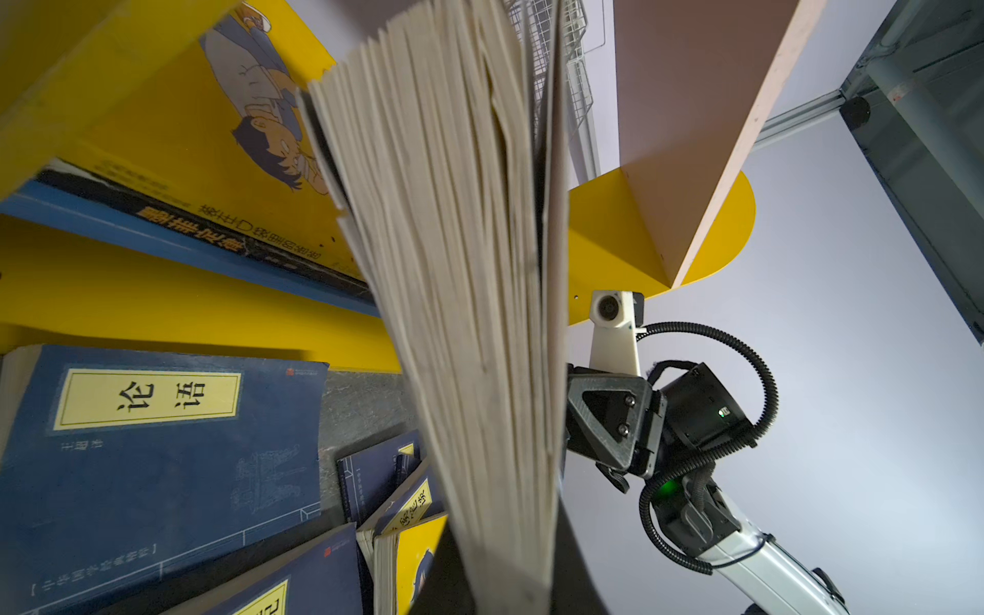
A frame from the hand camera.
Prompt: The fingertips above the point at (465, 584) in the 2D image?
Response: Yes.

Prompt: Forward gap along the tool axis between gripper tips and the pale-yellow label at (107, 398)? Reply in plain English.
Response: The remaining forward travel before the fingers are even with the pale-yellow label at (107, 398) is 9.4 centimetres.

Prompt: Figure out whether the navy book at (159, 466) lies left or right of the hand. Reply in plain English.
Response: To line up with the navy book at (159, 466), the gripper must shift left.

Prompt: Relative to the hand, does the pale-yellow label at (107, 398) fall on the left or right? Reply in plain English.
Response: To bring the tool in line with the pale-yellow label at (107, 398), nudge it left.

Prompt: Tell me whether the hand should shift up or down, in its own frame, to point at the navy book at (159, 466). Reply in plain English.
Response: In the tool frame, pointing straight at the navy book at (159, 466) requires the gripper to move down.

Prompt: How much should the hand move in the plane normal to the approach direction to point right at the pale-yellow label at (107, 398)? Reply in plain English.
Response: In the end effector's frame, pointing the fingers straight at the pale-yellow label at (107, 398) calls for a shift of 22.6 centimetres to the left and 4.9 centimetres down.

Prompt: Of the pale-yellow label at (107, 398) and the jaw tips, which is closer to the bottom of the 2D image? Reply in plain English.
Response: The jaw tips are closer to the bottom edge than the pale-yellow label at (107, 398).

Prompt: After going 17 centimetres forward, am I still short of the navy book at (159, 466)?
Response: No

